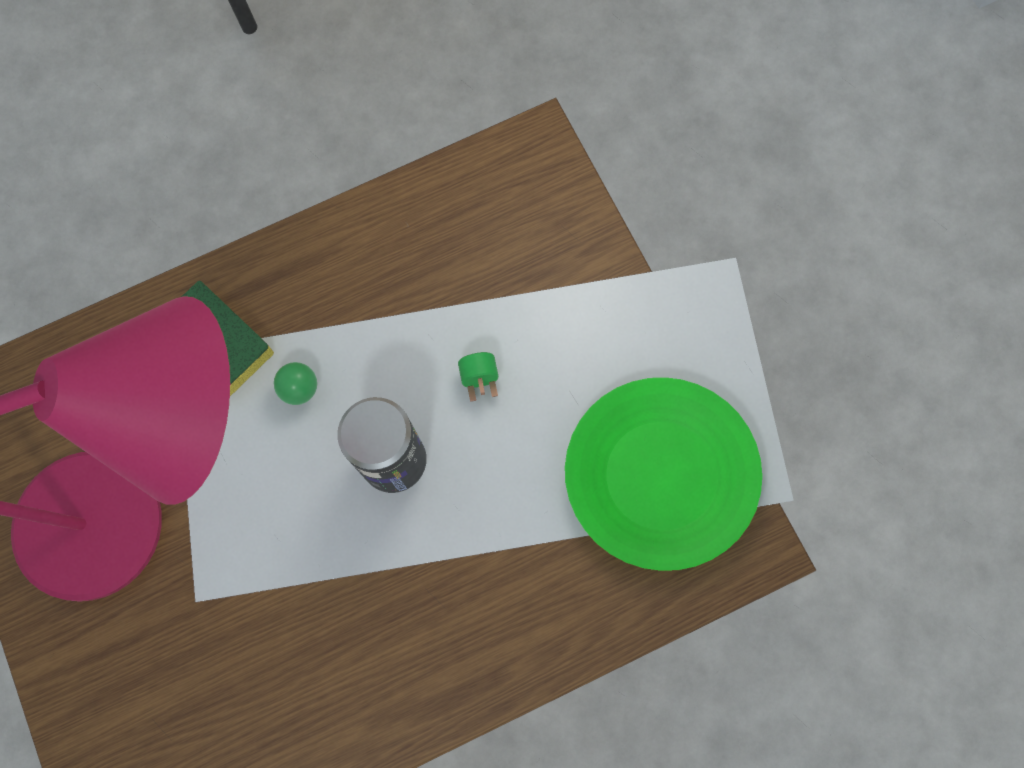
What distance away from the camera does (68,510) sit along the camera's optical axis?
108.1 centimetres

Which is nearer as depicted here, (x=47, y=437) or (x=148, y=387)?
(x=148, y=387)

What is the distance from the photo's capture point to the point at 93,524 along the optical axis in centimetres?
107.6

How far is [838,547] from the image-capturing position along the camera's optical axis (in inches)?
65.75

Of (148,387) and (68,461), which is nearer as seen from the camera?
(148,387)

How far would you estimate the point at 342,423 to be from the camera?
98.3 centimetres

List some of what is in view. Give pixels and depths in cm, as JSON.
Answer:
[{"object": "ball", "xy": [295, 383], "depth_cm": 108.0}, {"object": "can", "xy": [382, 444], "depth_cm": 97.6}]

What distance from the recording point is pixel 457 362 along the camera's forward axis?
44.16 inches

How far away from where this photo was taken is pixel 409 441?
979mm

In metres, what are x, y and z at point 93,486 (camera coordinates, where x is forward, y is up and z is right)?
(1.086, -0.101, -0.411)

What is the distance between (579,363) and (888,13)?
1.172 m

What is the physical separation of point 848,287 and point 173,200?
44.65 inches

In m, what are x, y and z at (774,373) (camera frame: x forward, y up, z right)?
(1.750, 0.017, 0.415)

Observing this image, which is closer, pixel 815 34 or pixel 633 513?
pixel 633 513

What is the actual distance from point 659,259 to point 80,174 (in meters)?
1.002

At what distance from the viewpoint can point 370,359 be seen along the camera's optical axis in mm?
1127

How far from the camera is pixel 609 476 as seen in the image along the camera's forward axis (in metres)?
1.078

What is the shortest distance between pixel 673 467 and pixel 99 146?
4.297 feet
